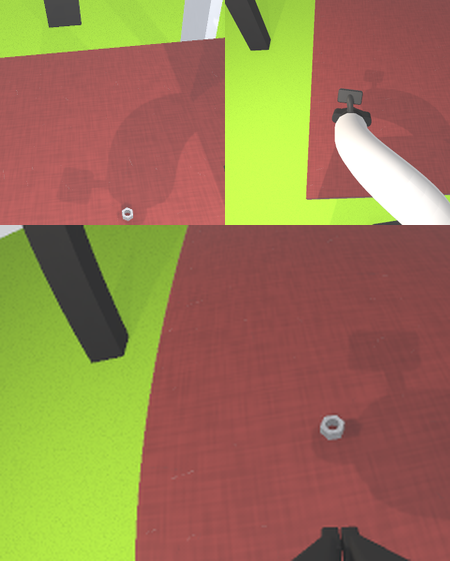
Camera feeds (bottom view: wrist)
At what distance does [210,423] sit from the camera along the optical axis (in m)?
0.36

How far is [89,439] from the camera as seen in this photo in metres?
1.49

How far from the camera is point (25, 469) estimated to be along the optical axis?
147.0cm

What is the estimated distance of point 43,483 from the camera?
139.6 cm

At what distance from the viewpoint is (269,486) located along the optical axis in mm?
301

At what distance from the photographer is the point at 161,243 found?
265.2cm

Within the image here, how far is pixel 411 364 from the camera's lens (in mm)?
350

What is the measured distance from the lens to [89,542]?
1.18m

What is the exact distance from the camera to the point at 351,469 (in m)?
0.29

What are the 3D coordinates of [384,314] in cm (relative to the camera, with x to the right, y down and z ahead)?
(19.2, -9.7, 41.0)
